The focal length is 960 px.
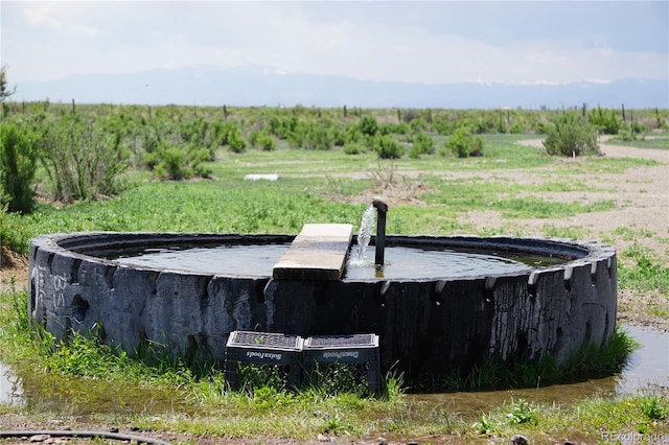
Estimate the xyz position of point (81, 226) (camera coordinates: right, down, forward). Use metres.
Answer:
(-4.17, 0.06, 15.87)

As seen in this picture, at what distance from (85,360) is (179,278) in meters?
1.07

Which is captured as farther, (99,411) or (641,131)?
(641,131)

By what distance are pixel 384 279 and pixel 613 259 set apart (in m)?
2.48

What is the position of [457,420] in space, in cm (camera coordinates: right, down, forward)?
(79, 127, 618)

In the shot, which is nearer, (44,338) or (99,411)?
(99,411)

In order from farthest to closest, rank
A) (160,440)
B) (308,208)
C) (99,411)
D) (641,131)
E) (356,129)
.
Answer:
1. (641,131)
2. (356,129)
3. (308,208)
4. (99,411)
5. (160,440)

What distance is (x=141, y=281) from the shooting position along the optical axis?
287 inches

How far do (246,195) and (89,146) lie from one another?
365 cm

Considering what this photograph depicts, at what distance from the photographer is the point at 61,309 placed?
7.84 metres

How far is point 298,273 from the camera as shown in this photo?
6922 millimetres

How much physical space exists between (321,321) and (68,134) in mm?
15871

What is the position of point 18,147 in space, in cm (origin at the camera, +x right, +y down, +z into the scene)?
(-612, -145, 1866)

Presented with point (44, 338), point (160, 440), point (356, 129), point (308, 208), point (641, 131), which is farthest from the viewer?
point (641, 131)

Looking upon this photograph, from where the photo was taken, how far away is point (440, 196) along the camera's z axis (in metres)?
21.7

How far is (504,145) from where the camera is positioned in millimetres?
44844

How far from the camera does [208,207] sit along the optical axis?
19047 millimetres

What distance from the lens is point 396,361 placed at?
6973 mm

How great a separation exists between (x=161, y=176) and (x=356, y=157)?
40.6 feet

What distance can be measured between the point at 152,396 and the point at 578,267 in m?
3.40

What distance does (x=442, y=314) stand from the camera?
703 cm

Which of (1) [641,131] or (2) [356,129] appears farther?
(1) [641,131]

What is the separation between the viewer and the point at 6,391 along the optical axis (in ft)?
23.1
